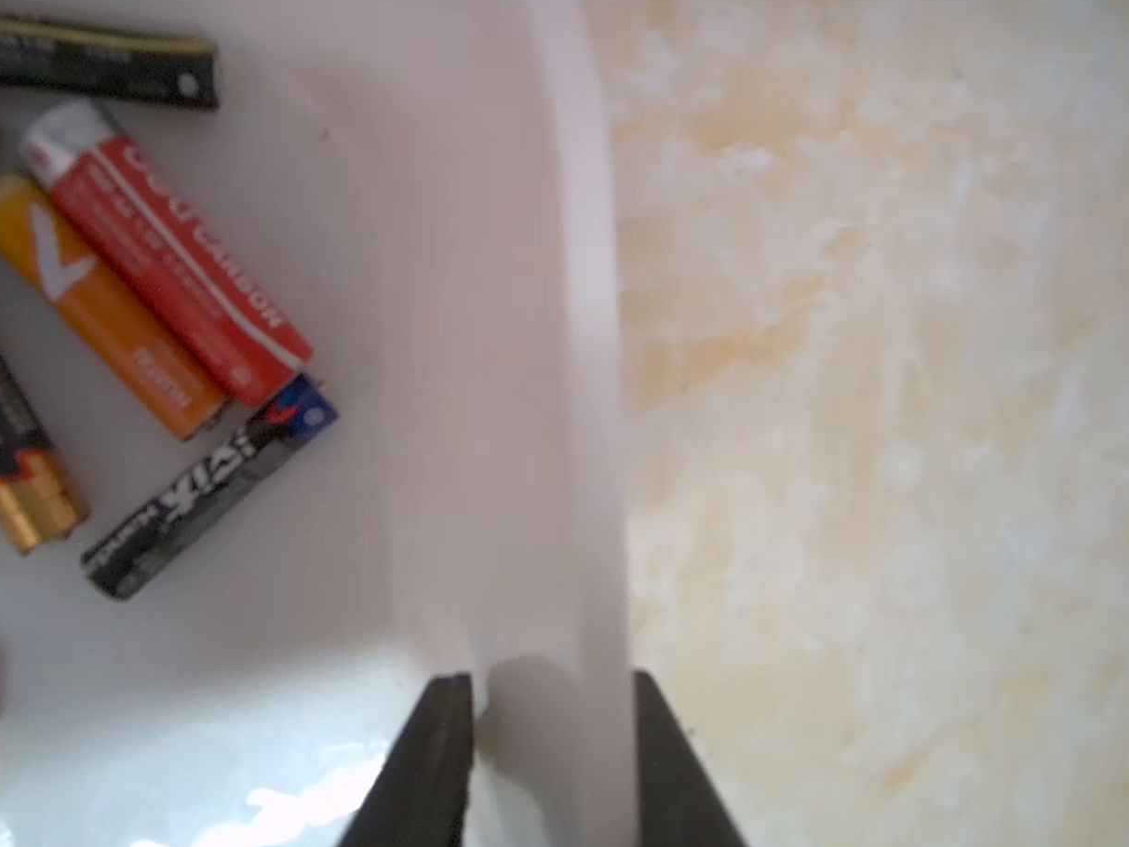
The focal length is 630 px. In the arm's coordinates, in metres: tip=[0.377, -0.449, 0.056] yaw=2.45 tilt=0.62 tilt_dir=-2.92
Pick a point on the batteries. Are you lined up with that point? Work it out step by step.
Batteries: pixel (97, 302)
Going straight down, the gripper lands at: (460, 611)
Error right in the picture ≈ -0.061 m
Error up in the picture ≈ 0.058 m
Picture right, in the arm's axes = (cos(yaw), sin(yaw)) = (cos(2.45), sin(2.45)) = (-0.770, 0.638)
Picture up, in the arm's axes = (-sin(yaw), cos(yaw)) = (-0.638, -0.770)
Move = error right × picture right + error up × picture up = -0.061 × (-0.770, 0.638) + 0.058 × (-0.638, -0.770) = (0.010, -0.084) m
Target = tip + move = (0.377, -0.449) + (0.010, -0.084) = (0.387, -0.533) m
Length of the move = √(0.010² + (-0.084)²) = 0.085 m
Lined up (within 0.02 m)? 0.085 ≥ 0.02, so no
